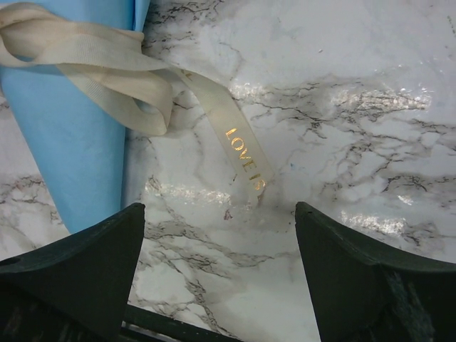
Is the gap between the fingertips and the beige ribbon strip smaller than 200mm? -> Yes.
Estimate the left/right move needed to align the gripper with the blue paper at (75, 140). -> Left 106mm.
how far do the fingers have to go forward to get to the blue paper -> Approx. 67mm.
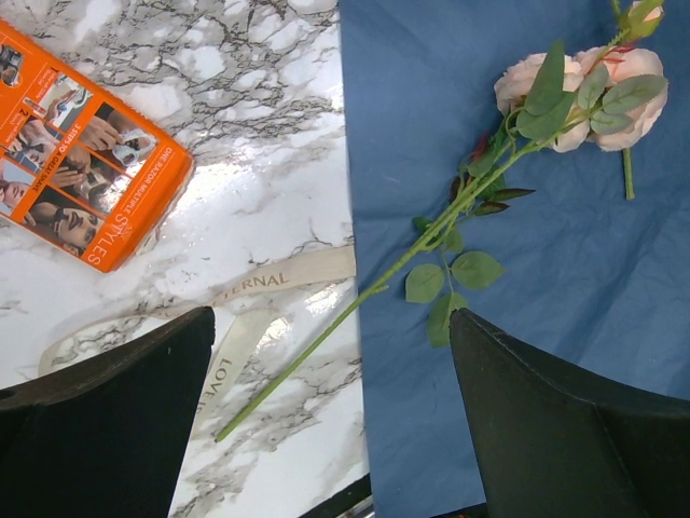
Is the gap between the fingertips and the blue paper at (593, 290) smaller than 160mm? -> No.
Estimate the left/right move needed to align the gripper with the orange packet. -> Left 158mm.
how far do the fingers have to go forward to get to the orange packet -> Approx. 136mm.
